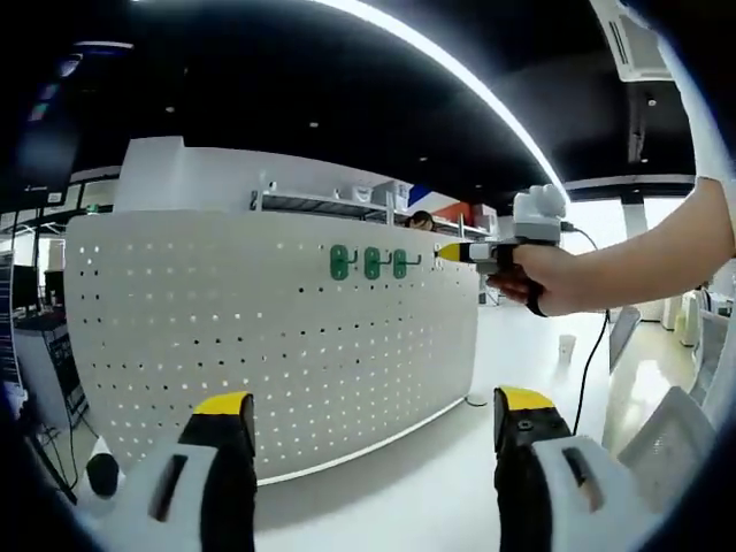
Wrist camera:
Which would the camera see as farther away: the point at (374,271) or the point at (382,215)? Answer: The point at (382,215) is the farther one.
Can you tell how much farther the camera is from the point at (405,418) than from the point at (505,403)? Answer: Just about 0.304 m.
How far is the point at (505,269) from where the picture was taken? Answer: It's 0.282 m away.
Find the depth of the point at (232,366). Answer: Roughly 0.230 m.
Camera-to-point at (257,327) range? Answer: Somewhere near 0.248 m.
